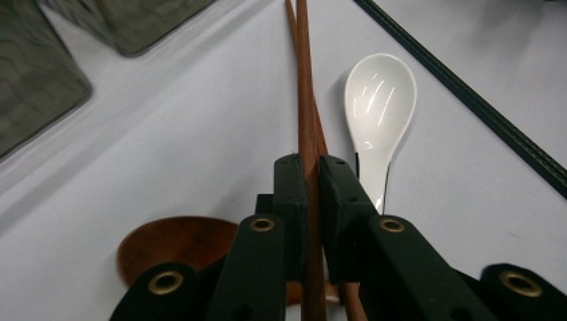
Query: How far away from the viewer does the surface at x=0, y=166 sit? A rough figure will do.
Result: About 139 mm
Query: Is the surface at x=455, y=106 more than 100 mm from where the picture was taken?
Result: Yep
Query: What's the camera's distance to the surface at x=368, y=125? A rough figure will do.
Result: About 160 mm
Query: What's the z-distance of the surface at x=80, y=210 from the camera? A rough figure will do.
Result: About 134 mm
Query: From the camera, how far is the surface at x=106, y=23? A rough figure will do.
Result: About 158 mm
